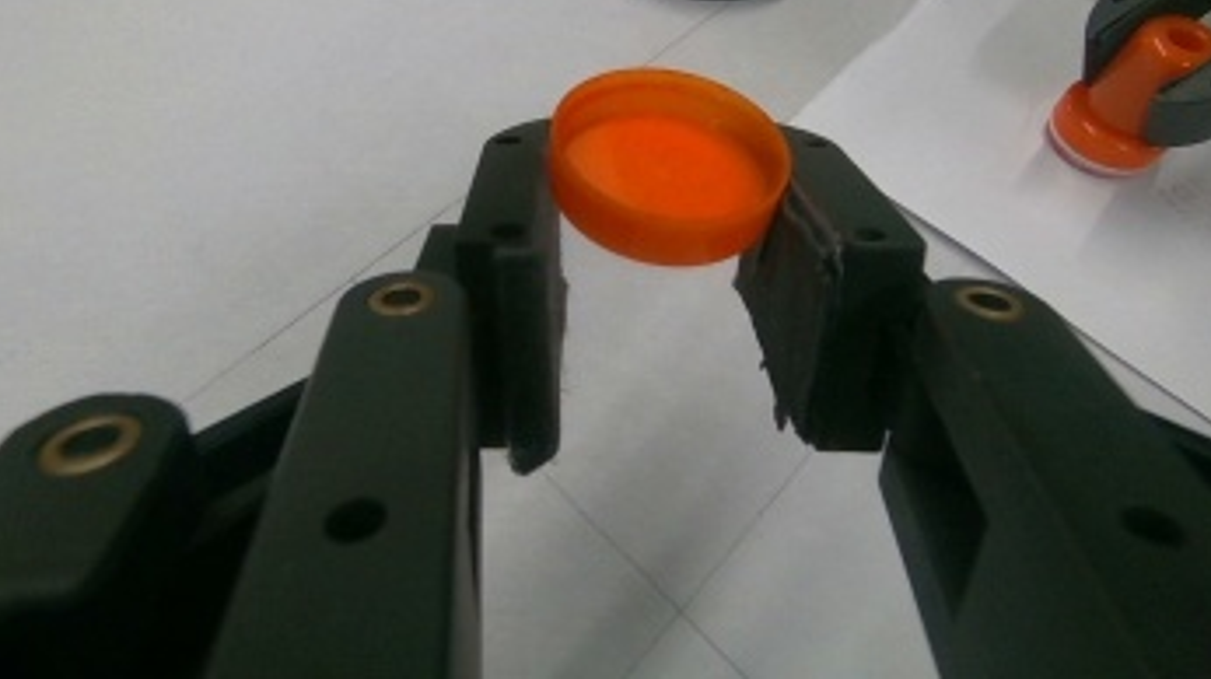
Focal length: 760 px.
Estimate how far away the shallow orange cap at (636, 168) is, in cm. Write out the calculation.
Physical size ≈ 2.7 cm
Edges: (551, 168), (789, 168)
Apparent size = 789 - 551 = 238 px
Distance = focal length * physical size / apparent size = 760 * 2.7 / 238 = 8.6 cm
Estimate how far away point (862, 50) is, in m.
0.206
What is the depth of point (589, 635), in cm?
12.6
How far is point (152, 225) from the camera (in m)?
0.165
